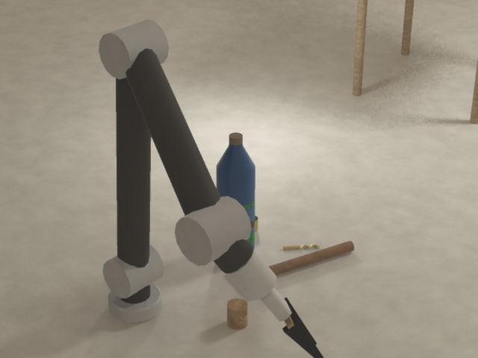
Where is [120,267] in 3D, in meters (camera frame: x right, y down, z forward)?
(-0.244, 0.182, 2.135)

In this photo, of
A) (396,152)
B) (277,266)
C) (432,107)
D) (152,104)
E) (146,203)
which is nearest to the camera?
(152,104)

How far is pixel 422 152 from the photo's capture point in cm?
287.3

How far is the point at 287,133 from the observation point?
2.97 metres

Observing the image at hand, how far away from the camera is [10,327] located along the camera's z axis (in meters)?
2.18

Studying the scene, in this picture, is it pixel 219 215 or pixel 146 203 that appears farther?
pixel 146 203

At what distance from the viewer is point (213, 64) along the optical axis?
11.197 ft

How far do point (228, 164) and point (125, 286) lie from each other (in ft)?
1.17

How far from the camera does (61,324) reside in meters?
2.19

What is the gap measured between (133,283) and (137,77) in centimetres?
48.9

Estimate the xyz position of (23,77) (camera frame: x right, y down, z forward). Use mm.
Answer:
(-688, -323, 3314)

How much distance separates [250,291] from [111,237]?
0.79m

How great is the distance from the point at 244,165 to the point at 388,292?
1.389 ft

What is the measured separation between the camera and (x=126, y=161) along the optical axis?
6.609 ft

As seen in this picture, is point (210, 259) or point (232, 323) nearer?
point (210, 259)

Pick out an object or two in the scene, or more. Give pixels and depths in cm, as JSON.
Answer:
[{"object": "cylinder", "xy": [237, 314], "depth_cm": 215.4}]

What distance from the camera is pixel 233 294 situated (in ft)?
7.50

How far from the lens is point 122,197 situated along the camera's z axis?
6.774 feet
